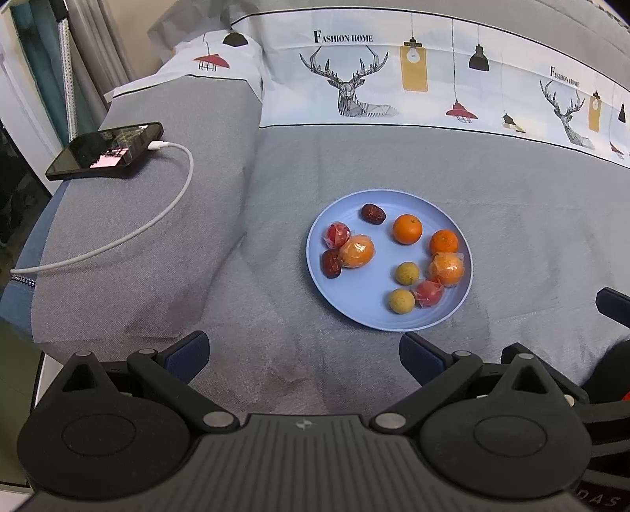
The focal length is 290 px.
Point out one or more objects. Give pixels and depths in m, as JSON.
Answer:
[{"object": "phone", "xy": [106, 151], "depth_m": 0.239}, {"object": "blue plate", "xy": [354, 315], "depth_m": 0.302}]

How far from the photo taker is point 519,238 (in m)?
0.343

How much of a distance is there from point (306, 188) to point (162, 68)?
353 mm

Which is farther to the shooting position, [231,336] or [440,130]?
[440,130]

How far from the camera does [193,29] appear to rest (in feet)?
1.673

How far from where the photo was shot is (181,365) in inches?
4.08

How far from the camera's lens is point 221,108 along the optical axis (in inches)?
13.68

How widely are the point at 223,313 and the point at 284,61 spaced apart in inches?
21.36

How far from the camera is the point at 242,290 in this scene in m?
0.306

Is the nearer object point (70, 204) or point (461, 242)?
point (70, 204)

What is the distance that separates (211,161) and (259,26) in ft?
1.385

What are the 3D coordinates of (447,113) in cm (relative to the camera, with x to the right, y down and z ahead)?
(30.0, -32.3, 51.8)

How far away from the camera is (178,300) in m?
0.220

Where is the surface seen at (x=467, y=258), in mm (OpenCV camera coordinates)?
(190, -6, 311)

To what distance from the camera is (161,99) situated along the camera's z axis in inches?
12.70

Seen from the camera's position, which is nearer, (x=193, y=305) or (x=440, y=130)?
(x=193, y=305)

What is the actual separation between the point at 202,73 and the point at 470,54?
22.53 inches

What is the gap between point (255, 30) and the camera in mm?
469
